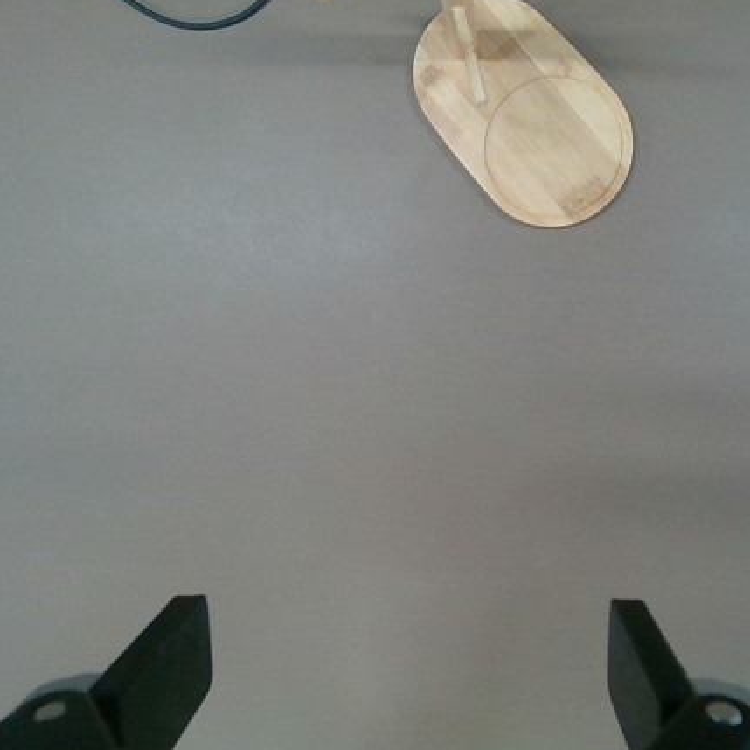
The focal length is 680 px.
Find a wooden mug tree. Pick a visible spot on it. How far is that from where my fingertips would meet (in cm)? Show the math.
Where the fingertips would meet: pixel (408, 637), depth ≈ 16.4 cm
Wooden mug tree: pixel (518, 104), depth ≈ 58.3 cm
Ahead = object depth − fingertip depth = 58.3 − 16.4 = 41.9 cm
Right of the fingertips ≈ 6.8 cm
Down from the fingertips ≈ -30.2 cm
Distance = √(ahead² + right² + down²) = √(41.9² + 6.8² + (-30.2)²) = 52.1 cm
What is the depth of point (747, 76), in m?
0.579
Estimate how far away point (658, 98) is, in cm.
58.6
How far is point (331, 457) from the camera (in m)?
0.643
